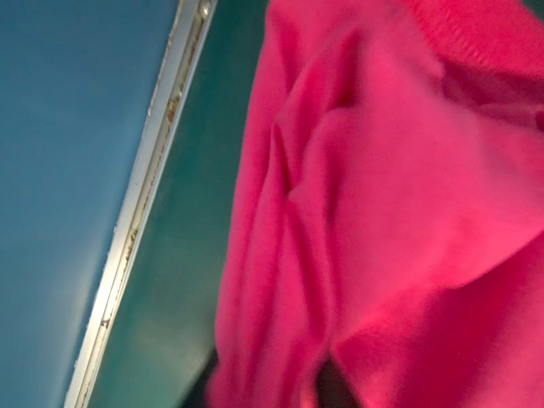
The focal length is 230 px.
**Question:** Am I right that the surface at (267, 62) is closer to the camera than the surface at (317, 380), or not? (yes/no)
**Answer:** No

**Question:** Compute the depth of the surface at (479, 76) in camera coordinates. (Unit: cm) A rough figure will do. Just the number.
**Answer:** 9

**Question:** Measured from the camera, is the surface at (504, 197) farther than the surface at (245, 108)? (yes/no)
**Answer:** No

